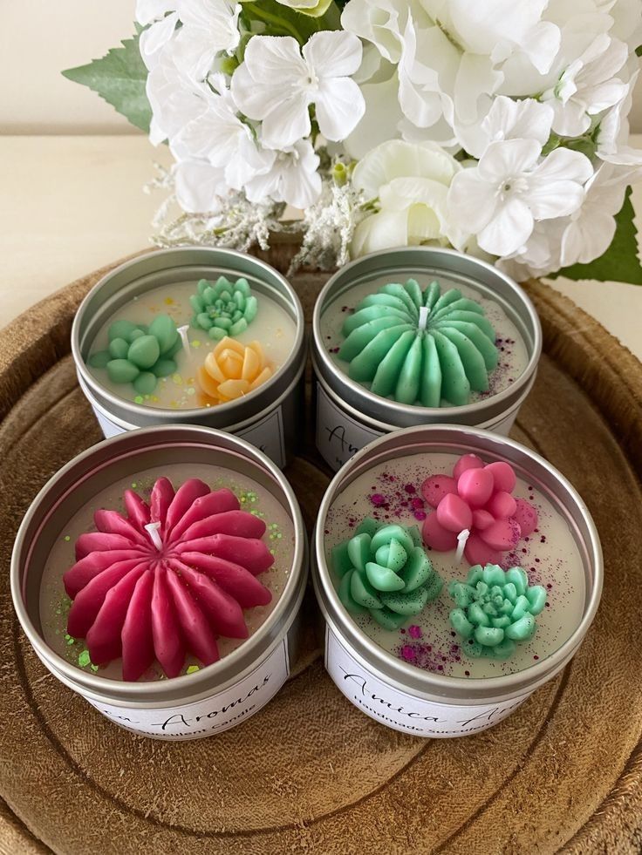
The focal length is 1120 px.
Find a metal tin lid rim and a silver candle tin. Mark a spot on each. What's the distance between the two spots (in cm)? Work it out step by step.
Metal tin lid rim: at (221, 662), depth ≈ 27.6 cm
Silver candle tin: at (406, 681), depth ≈ 28.0 cm
Difference across the image ≈ 4.6 cm
Depth difference = 28.0 − 27.6 = 0.4 cm
Straight-line distance = √(difference across the image² + depth difference²) = √(4.6² + 0.4²) = 4.6 cm
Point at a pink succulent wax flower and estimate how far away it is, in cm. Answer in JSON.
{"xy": [166, 577], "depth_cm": 29.0}
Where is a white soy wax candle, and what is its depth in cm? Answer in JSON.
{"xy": [426, 634], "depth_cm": 29.8}
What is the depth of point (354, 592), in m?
0.292
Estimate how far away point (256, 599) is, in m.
0.297
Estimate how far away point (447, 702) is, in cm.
28.0
